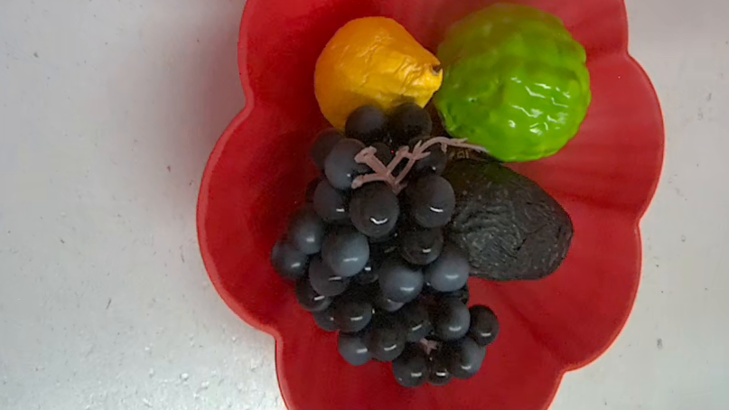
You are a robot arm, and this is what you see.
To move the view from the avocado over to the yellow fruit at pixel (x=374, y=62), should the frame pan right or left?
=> left
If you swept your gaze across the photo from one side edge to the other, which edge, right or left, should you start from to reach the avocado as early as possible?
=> right
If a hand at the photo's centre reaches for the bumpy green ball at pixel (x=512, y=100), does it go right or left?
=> right
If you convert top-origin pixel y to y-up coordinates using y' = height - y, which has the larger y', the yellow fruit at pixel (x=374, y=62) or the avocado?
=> the yellow fruit
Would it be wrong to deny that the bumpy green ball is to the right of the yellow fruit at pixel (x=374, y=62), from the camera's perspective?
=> yes
